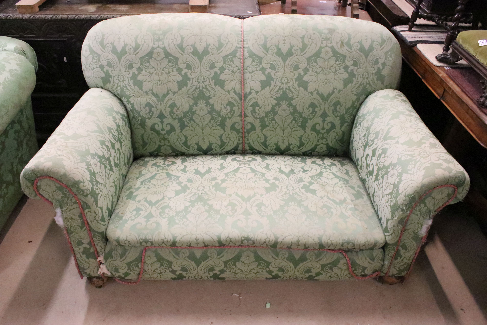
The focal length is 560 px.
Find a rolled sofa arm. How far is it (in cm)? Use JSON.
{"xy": [83, 173], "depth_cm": 198.8}
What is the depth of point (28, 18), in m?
2.610
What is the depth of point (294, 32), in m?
2.312
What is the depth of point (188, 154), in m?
2.450
